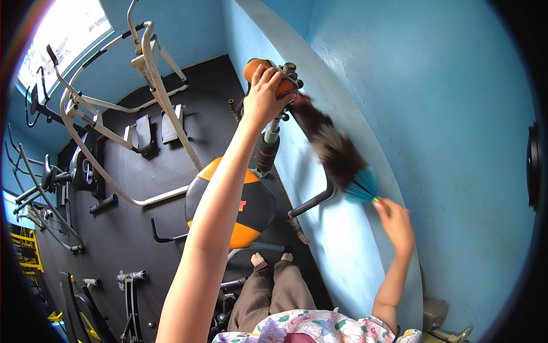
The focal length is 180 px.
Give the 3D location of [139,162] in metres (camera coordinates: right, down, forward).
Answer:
(-1.232, -0.040, 1.292)

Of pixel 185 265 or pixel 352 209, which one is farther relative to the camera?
pixel 352 209

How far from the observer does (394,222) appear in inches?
9.84

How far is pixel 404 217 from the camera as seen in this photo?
24.2cm

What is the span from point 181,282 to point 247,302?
18.96 inches

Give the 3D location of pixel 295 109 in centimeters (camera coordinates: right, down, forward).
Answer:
(6.0, -15.2, 45.0)

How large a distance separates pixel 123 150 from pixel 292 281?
1.884 meters

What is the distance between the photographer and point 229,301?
3.114 feet

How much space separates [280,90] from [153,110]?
5.715 ft

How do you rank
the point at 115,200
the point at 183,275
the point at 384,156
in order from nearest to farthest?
the point at 183,275, the point at 384,156, the point at 115,200

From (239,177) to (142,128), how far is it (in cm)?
158.8

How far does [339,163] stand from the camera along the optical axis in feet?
1.198

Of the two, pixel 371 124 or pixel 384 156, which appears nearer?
pixel 384 156

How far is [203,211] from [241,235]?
592mm

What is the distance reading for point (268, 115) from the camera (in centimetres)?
28.9

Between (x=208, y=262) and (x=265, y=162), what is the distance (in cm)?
55.8

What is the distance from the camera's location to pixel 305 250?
1185 mm

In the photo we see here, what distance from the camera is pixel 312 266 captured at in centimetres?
116.0

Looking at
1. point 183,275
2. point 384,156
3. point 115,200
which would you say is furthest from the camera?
point 115,200

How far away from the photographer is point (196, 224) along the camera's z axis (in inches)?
7.85

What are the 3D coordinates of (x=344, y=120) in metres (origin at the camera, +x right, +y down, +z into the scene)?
(0.203, -0.131, 0.458)

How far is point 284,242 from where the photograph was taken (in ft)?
3.826
